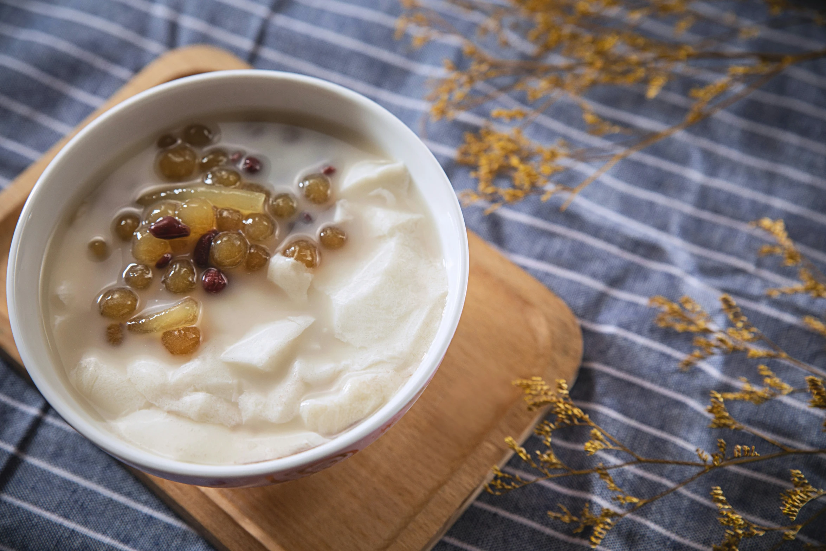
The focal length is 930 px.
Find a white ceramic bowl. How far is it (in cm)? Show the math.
Location: (182, 110)
Edge pixels: (10, 308), (446, 179)
Span in pixels = sqrt((446 - 10)^2 + (308 - 179)^2) = 455 px
Real span: about 13.3 cm
Distance = focal length * real span / span in pixels = 930 * 13.3 / 455 = 27.2 cm
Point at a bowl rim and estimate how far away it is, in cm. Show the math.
Location: (261, 466)
Edge pixels: (13, 334), (466, 274)
Span in pixels = sqrt((466 - 13)^2 + (334 - 274)^2) = 457 px
Real span: about 12.0 cm
Distance = focal length * real span / span in pixels = 930 * 12.0 / 457 = 24.4 cm
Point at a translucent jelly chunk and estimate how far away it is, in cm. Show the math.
Location: (211, 196)
Edge pixels: (140, 196), (264, 199)
Span in pixels = sqrt((264 - 140)^2 + (199 - 196)^2) = 124 px
Real span: about 3.7 cm
Distance = focal length * real span / span in pixels = 930 * 3.7 / 124 = 27.8 cm
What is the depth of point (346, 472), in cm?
29.5
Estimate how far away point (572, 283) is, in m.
0.350
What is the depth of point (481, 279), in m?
0.328
